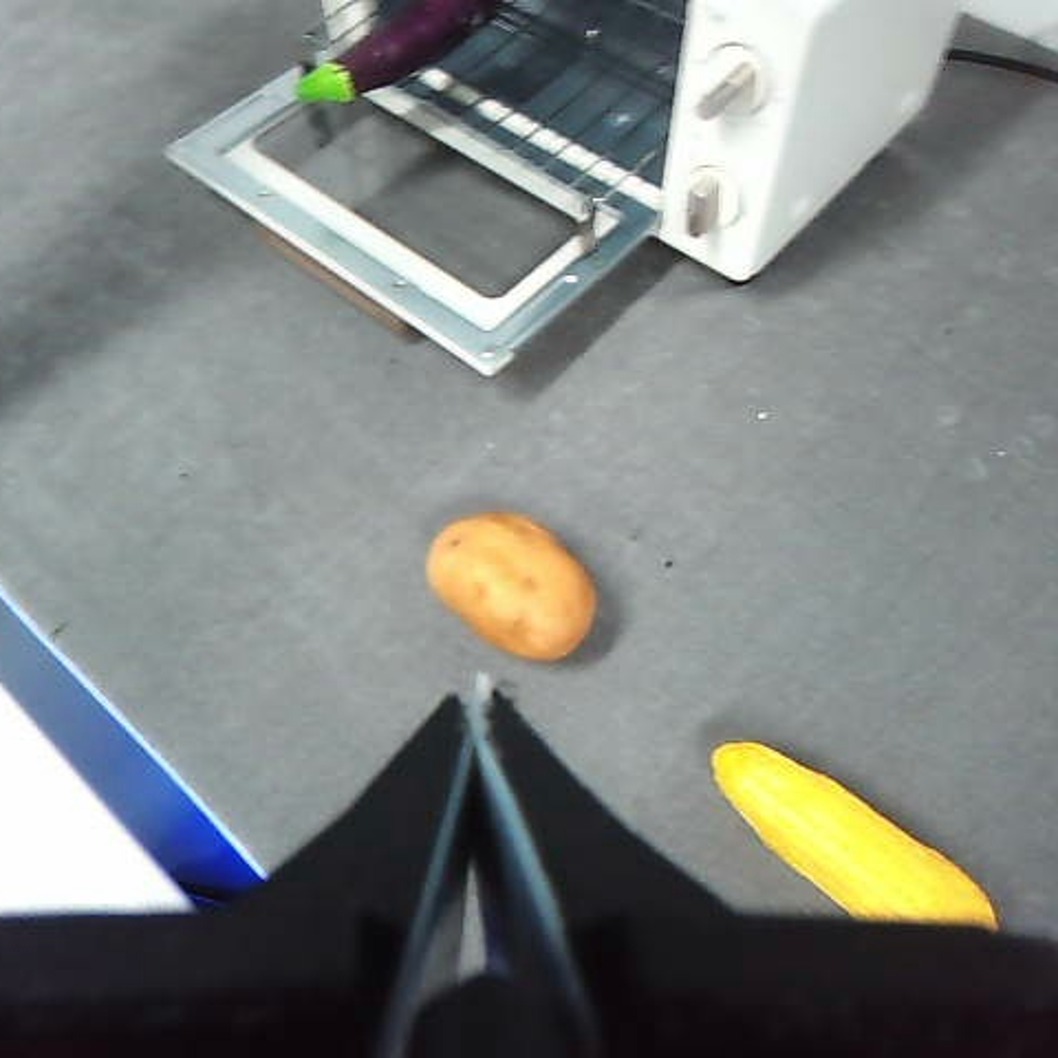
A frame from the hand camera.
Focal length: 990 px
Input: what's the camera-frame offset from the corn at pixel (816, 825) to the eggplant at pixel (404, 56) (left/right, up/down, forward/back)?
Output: left by 190 mm, up by 414 mm, forward by 178 mm
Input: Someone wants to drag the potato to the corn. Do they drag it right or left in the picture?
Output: right
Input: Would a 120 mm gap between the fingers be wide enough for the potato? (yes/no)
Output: yes
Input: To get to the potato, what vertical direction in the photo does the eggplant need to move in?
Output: down
